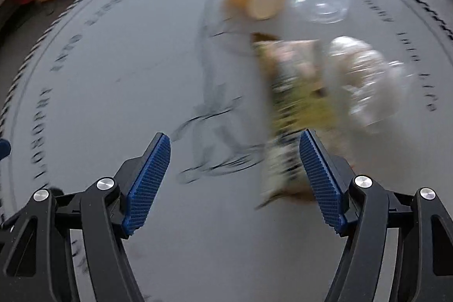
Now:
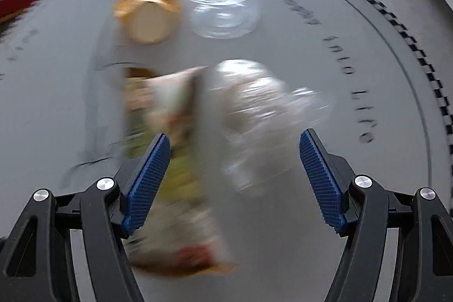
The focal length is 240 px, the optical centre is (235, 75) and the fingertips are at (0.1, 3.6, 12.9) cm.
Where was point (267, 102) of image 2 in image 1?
[378, 65]
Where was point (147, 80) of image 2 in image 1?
[281, 42]
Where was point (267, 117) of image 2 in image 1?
[379, 75]
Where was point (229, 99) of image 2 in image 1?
[349, 62]
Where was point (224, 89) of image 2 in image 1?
[344, 55]
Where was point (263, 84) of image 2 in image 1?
[373, 53]
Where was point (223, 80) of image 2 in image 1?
[343, 49]
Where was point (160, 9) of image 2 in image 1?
out of view
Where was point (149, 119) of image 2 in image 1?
[300, 69]
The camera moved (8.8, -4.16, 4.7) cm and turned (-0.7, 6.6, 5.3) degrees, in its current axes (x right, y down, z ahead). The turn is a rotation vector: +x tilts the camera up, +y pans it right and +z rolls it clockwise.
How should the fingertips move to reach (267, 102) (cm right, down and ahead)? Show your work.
Same point in image 1: (378, 65)
Lens distortion: too large to triangulate
Depth: about 16.8 cm
Right of the camera = (x - centre x) * depth / focal length = (267 - 235) * 16.8 / 240 = 2.2 cm
Down from the camera = (y - centre y) * depth / focal length = (102 - 75) * 16.8 / 240 = 1.9 cm
From the fingertips = (right, down, depth) - fingertips = (2.2, 1.9, 16.8) - (0.1, 3.6, 12.9) = (2.1, -1.7, 3.9) cm
Between the fingers? no
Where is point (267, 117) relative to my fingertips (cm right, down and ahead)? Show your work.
Same point in image 1: (379, 75)
Lens distortion: too large to triangulate
Depth: about 16.3 cm
Right of the camera = (x - centre x) * depth / focal length = (267 - 235) * 16.3 / 240 = 2.2 cm
Down from the camera = (y - centre y) * depth / focal length = (117 - 75) * 16.3 / 240 = 2.9 cm
From the fingertips = (right, down, depth) - fingertips = (2.2, 2.9, 16.3) - (0.1, 3.6, 12.9) = (2.1, -0.7, 3.4) cm
Between the fingers? no
